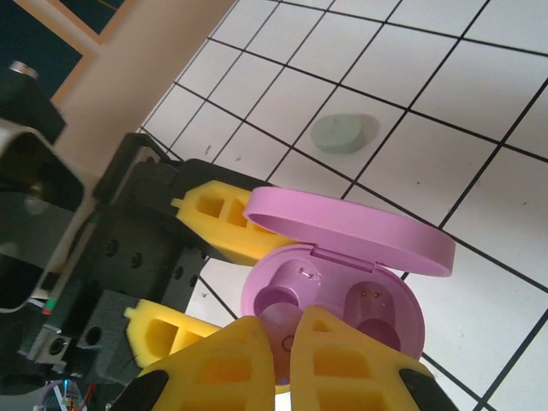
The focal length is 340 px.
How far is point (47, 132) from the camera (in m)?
0.100
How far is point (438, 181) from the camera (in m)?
0.330
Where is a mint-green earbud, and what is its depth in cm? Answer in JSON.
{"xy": [344, 134], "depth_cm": 36.9}
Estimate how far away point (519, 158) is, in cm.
30.3
